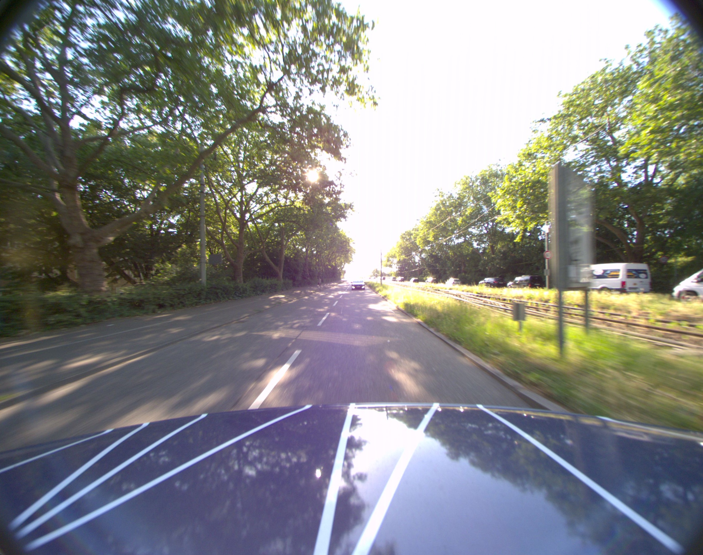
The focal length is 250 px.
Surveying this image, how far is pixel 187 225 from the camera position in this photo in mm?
23531

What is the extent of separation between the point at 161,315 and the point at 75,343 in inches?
202

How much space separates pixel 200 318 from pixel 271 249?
25.8m

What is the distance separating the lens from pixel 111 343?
6.88 m

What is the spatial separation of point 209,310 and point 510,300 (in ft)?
59.9

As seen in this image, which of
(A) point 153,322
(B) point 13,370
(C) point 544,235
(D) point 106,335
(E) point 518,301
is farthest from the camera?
(C) point 544,235

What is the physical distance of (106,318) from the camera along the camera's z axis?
30.8 feet

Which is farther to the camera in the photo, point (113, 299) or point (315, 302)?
point (315, 302)

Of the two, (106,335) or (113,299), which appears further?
(113,299)

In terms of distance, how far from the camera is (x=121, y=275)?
27.1 metres

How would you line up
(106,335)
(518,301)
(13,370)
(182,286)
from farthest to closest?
(518,301) → (182,286) → (106,335) → (13,370)

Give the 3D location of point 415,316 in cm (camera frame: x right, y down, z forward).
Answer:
(236, 136, 929)

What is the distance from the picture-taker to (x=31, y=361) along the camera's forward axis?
5.43m

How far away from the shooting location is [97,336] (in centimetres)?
759

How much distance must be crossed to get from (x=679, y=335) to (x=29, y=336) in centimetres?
1867

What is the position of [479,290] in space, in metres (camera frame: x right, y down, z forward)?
(11.75, 0.91, 22.87)

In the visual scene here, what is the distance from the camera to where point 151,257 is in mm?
25478

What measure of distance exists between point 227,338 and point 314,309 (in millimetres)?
6340

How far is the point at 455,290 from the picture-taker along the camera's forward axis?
27271 millimetres

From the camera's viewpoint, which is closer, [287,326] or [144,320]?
[287,326]

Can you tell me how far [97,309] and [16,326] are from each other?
7.09 ft

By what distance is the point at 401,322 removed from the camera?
363 inches

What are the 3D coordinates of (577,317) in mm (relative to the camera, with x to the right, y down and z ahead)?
(9016, 1478, 9891)
